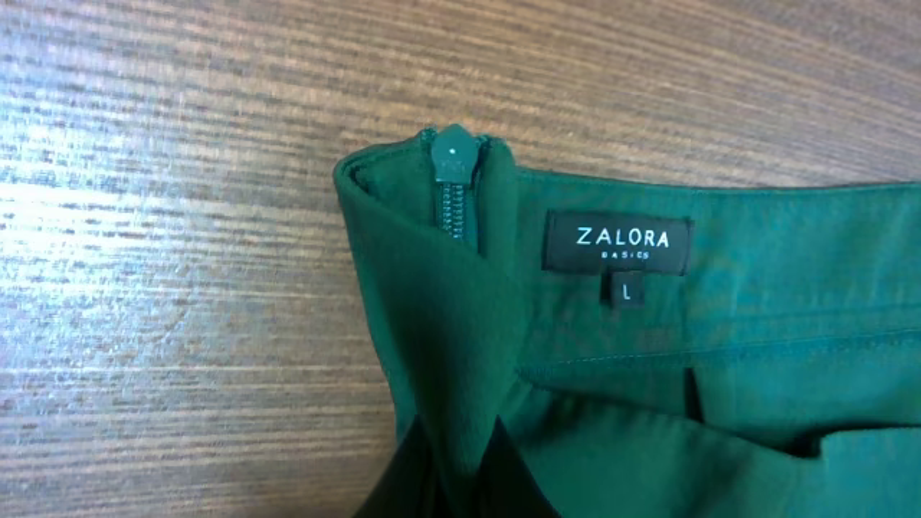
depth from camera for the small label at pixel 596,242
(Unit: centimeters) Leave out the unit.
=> 12.3
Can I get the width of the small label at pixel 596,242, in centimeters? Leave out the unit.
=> 1.5
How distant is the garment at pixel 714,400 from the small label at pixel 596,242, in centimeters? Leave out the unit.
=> 6.5
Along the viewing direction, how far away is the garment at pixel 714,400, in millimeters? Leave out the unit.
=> 140
